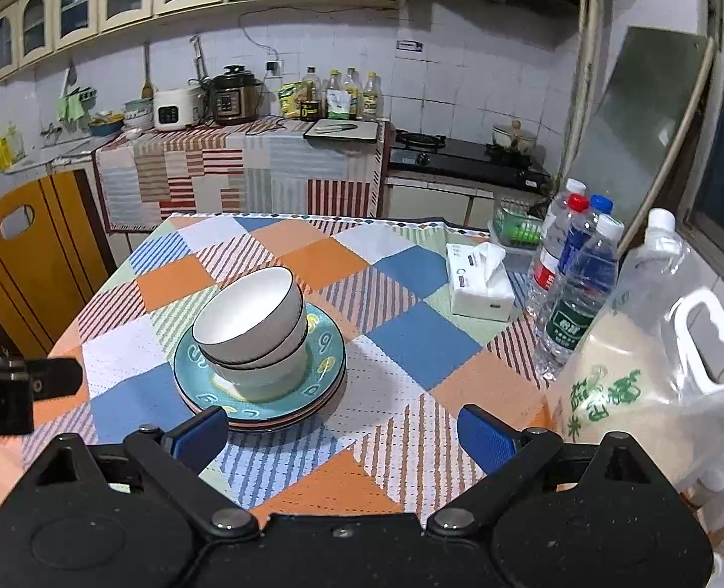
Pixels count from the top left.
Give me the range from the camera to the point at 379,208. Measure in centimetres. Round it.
Roughly 150 centimetres.
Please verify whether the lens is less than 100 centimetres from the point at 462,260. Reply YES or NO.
YES.
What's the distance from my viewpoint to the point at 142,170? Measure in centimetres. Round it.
Roughly 142 centimetres.
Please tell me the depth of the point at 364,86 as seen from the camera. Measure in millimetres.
Roughly 1574 millimetres.
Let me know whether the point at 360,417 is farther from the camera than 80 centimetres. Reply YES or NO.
NO.
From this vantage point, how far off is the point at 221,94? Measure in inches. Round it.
Roughly 56 inches.
